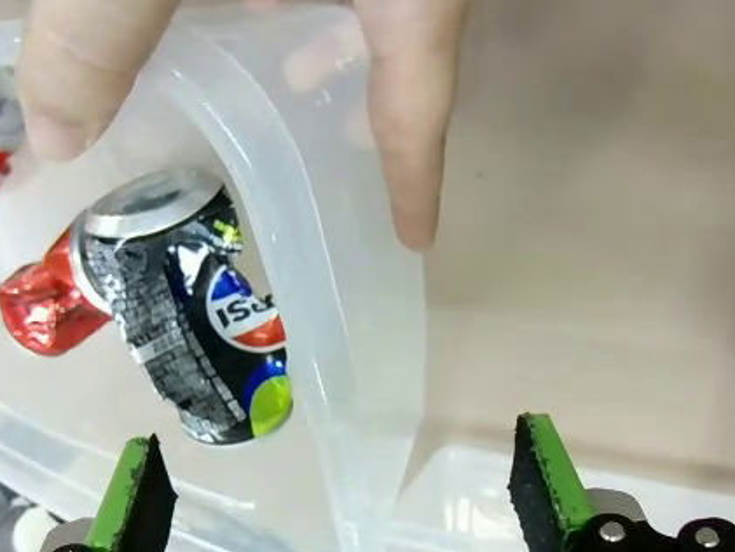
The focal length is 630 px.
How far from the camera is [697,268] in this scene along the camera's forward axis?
286 millimetres

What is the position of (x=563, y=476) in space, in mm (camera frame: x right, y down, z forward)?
(38, 38, 114)

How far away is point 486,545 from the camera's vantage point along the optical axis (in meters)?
0.460

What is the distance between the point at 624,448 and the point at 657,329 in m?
0.091

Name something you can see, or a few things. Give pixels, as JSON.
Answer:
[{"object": "dark can", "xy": [184, 341]}]

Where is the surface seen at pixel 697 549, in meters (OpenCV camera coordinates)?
(0.056, 0.045, 0.089)

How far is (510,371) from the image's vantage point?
36.7 centimetres

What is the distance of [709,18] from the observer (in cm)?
22.7

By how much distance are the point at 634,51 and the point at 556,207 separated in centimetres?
8.7

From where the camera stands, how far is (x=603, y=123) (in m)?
0.273

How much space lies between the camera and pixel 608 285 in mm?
312

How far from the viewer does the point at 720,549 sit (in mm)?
88

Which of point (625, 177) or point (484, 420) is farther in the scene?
point (484, 420)

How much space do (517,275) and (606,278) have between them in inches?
1.89

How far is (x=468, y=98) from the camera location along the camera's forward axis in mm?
294

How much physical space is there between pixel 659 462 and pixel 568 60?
0.805 ft

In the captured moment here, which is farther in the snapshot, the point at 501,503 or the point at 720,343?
the point at 501,503

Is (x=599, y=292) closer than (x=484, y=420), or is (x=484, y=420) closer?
(x=599, y=292)
